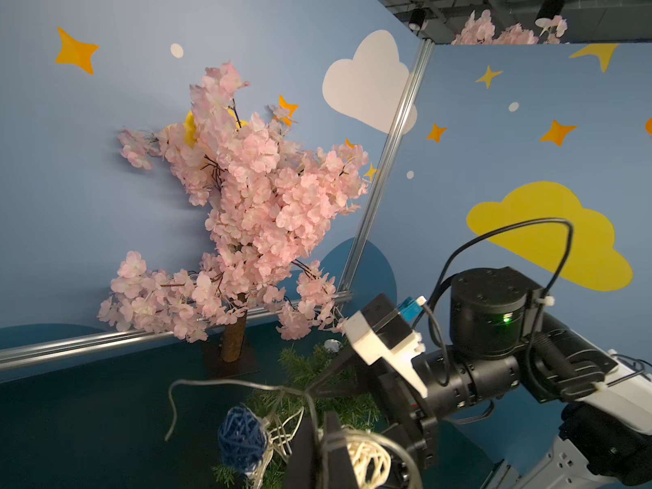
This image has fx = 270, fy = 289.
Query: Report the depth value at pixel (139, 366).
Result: Roughly 0.641 m
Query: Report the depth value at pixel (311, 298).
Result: Roughly 0.567 m
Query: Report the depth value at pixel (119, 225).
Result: Roughly 0.563 m
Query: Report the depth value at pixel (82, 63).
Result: Roughly 0.437 m
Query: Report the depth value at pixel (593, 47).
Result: Roughly 0.623 m
